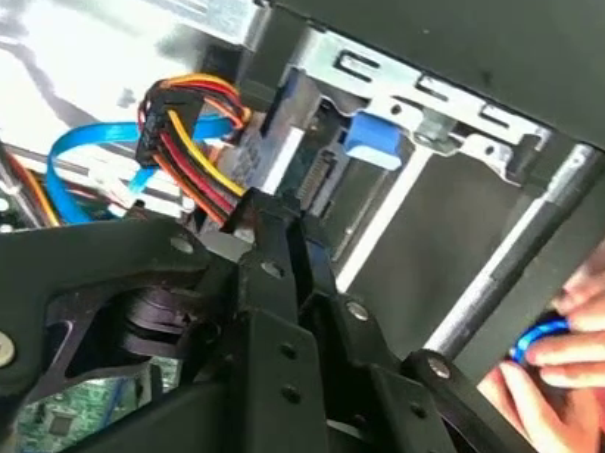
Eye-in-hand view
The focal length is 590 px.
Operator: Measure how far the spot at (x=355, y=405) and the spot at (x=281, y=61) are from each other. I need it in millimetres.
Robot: ~89 millimeters
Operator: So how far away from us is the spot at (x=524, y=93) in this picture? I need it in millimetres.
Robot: ~166 millimeters
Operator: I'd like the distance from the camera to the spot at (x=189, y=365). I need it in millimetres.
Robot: ~109 millimeters
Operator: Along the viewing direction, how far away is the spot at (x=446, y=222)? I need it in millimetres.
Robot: ~256 millimeters
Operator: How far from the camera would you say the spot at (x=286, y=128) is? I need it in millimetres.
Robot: ~194 millimeters
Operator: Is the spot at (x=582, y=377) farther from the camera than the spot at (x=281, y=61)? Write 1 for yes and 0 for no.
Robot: 1
